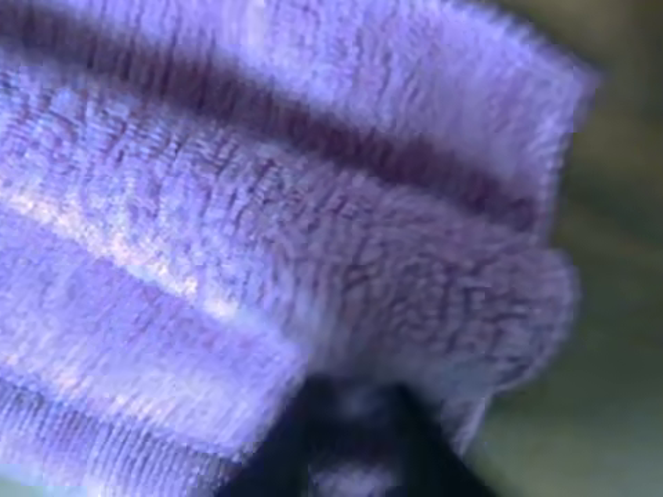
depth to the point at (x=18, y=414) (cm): 10.2
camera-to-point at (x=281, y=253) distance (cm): 8.1
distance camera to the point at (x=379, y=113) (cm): 8.0
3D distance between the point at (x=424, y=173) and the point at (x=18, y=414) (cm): 10.3
